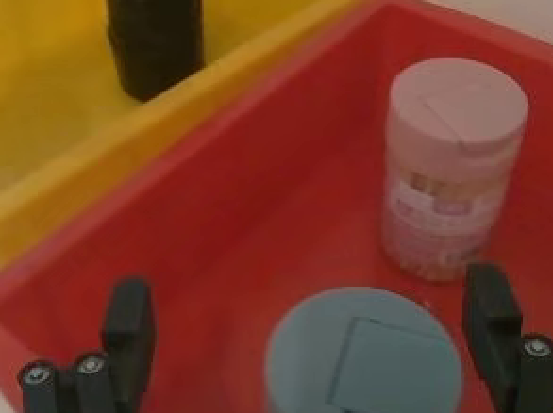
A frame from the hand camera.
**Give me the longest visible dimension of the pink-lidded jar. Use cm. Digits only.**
9

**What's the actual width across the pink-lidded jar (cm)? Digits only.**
5

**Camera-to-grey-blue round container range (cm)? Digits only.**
19

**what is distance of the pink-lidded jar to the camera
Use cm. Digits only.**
26

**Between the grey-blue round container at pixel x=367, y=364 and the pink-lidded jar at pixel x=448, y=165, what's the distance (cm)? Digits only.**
10

